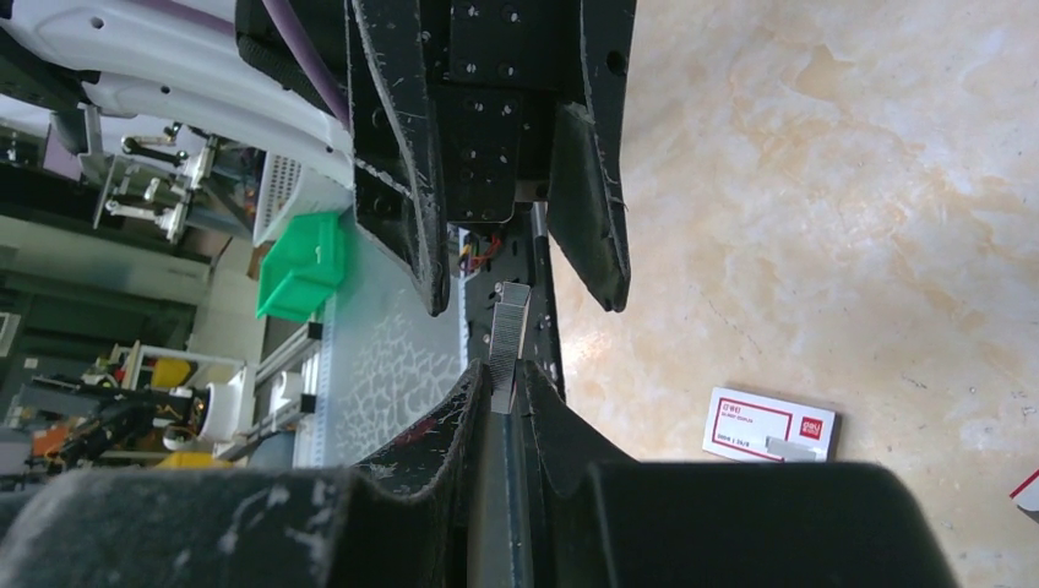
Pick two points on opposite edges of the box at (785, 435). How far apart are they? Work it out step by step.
True size ≈ 6.7 cm
Edge pixels: (707, 419), (832, 446)
Apparent size = √((832 - 707)² + (446 - 419)²) = 128 px
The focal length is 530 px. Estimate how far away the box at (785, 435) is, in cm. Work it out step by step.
Depth = focal length × true size / apparent size = 530 × 6.7 / 128 = 27.7 cm
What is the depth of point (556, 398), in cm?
11.0
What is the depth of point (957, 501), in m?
0.228
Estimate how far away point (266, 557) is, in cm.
3.0
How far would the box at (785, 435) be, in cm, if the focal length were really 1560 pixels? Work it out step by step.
Depth = focal length × true size / apparent size = 1560 × 6.7 / 128 = 81.7 cm
